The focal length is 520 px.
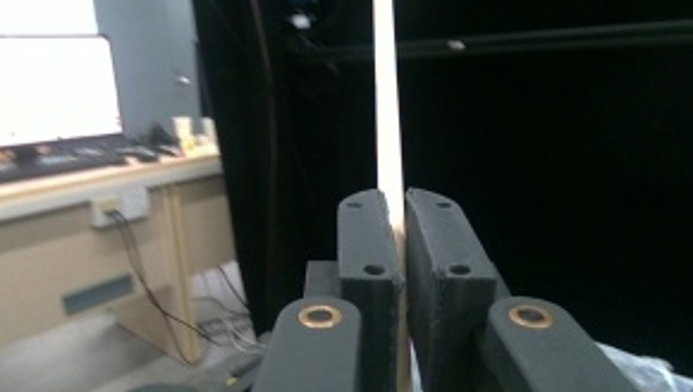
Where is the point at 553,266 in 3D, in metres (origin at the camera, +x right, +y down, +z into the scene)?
(0.482, 0.165, 1.209)

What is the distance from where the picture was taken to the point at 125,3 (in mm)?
4253

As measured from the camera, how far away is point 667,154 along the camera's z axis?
101.8 centimetres

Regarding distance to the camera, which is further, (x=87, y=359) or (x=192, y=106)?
(x=192, y=106)

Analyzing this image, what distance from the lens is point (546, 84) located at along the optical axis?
114.2 centimetres

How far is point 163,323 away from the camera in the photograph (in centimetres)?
178.8

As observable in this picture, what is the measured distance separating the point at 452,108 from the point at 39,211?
3.699 feet

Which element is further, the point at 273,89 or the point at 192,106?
the point at 192,106

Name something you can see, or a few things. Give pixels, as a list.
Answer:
- stick (383, 63)

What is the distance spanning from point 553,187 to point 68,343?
5.934 ft

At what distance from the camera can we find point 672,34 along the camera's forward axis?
3.163 feet

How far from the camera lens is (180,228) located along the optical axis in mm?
1703

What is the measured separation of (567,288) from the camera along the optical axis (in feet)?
3.919

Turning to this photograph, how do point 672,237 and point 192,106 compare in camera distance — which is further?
point 192,106

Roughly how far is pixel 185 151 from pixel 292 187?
1.480 ft

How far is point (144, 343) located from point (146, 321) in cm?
9.6

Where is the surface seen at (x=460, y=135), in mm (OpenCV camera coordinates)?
(285, -153, 1310)

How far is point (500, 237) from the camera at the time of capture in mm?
1285
